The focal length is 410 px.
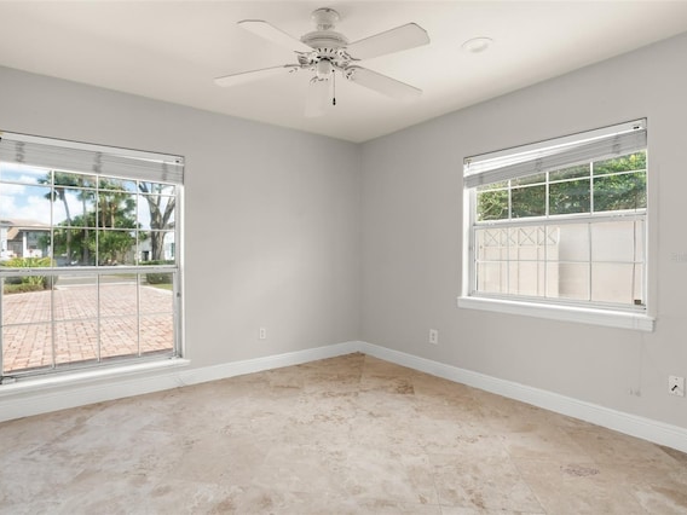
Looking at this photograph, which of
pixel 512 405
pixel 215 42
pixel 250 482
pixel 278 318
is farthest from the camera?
pixel 278 318

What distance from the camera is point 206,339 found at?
12.2 feet

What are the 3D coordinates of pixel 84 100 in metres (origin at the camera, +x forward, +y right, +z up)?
(3.10, -2.00, 1.20)

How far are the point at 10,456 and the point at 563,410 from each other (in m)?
3.56

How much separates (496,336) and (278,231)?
2.27m

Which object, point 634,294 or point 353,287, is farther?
point 353,287

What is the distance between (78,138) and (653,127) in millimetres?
3969

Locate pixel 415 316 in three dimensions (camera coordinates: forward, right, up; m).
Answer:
(4.20, 0.72, -0.59)

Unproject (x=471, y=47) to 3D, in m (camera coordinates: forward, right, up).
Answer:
(2.58, 0.78, 1.30)

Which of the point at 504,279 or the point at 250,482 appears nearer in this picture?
the point at 250,482

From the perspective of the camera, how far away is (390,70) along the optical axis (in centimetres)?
291

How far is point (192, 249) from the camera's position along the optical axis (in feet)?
11.9

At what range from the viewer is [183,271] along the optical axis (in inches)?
142

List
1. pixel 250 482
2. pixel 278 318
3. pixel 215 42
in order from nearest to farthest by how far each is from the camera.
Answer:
1. pixel 250 482
2. pixel 215 42
3. pixel 278 318

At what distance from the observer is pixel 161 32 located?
93.9 inches

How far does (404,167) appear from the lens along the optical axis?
429 centimetres

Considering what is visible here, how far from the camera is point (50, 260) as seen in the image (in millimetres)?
3037

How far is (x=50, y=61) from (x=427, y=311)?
3623 millimetres

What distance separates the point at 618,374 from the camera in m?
2.77

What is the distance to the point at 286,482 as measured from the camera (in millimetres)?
2084

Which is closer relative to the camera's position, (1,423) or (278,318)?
(1,423)

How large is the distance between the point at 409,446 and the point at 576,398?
134cm

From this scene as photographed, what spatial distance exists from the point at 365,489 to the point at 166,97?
10.6 feet
